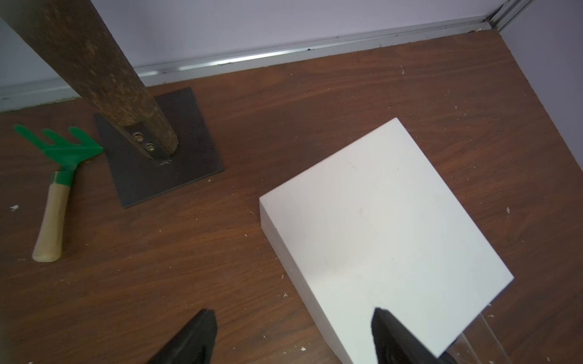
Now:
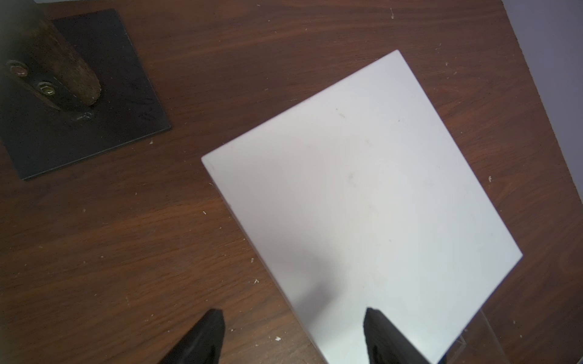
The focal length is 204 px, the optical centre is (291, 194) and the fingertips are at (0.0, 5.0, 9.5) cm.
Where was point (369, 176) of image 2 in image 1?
[371, 210]
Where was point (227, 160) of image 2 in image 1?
[275, 200]
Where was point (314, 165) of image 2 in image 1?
[330, 201]
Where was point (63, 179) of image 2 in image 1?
[148, 207]
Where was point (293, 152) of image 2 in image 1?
[315, 192]
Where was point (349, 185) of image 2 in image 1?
[355, 216]
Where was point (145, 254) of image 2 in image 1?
[200, 266]
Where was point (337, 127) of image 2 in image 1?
[347, 175]
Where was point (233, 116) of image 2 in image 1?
[270, 159]
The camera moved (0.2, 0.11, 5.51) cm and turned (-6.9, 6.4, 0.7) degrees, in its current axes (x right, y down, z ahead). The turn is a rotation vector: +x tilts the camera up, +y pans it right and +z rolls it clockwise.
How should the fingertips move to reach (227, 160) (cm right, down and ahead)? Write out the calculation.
In image 1: (275, 200)
Lens distortion: small
Corrected for the turn = (275, 200) rotated by (6.9, -6.4, -0.7) degrees = (252, 176)
Disparity in x = 252 - 227 = 25 px
Pixels from centre = 252 - 291 = -39 px
Depth = (focal length × move right - pixels from centre × move ahead) / disparity = (204 × 0.2 - (-39) × 5.51) / 25 = (40.8 - (-214.89)) / 25 = 255.69 / 25 = 10.2 cm
Right of the camera = (x - centre x) × depth / focal length = (227 - 291) × 10.2 / 204 = -3.2 cm
Down from the camera = (y - centre y) × depth / focal length = (160 - 194) × 10.2 / 204 = -1.7 cm
Offset = (right, down, depth) - fingertips = (-3.2, -1.7, 10.2) - (0.0, 5.0, 9.5) = (-3.2, -6.7, 0.7) cm
Between the fingers? no
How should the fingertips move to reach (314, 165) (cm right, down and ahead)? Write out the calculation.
In image 1: (330, 201)
Lens distortion: small, but non-square pixels can throw off triangulation
Estimated depth ≈ 11.7 cm
Right of the camera = (x - centre x) × depth / focal length = (314 - 291) × 11.7 / 204 = 1.3 cm
Down from the camera = (y - centre y) × depth / focal length = (165 - 194) × 11.7 / 204 = -1.7 cm
Offset = (right, down, depth) - fingertips = (1.3, -1.7, 11.7) - (0.0, 5.0, 9.5) = (1.3, -6.7, 2.2) cm
Between the fingers? no
